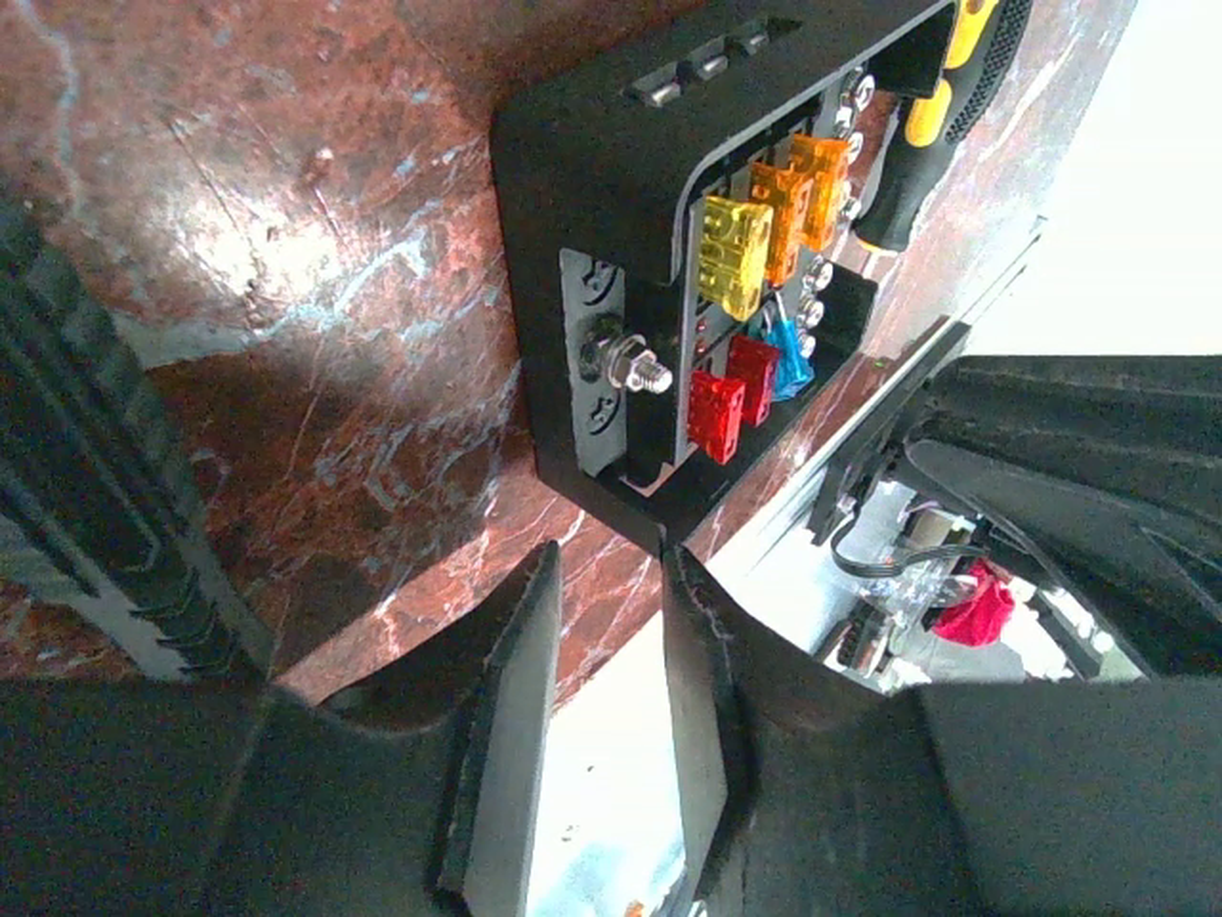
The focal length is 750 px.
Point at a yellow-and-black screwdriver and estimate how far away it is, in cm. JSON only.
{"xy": [990, 27], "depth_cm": 19.5}
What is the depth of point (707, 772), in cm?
7.4
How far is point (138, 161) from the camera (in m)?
0.071
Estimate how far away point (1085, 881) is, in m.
0.029
